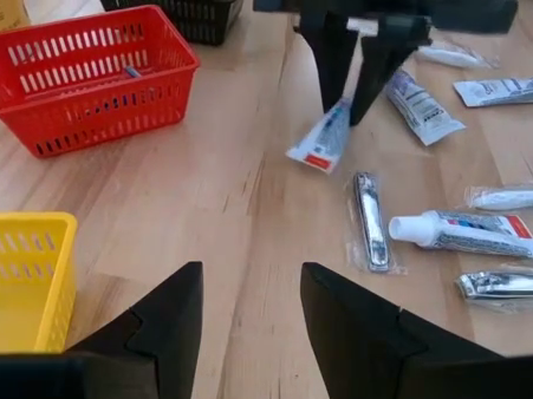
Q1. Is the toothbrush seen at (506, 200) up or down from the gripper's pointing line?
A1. Down

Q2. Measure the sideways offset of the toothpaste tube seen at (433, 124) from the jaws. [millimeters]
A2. 167 millimeters to the right

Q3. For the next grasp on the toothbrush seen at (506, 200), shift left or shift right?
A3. Right

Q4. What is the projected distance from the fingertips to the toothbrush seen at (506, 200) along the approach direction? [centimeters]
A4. Approximately 16.3 centimeters

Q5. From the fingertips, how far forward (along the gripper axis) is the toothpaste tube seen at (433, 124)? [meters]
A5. Approximately 0.227 meters

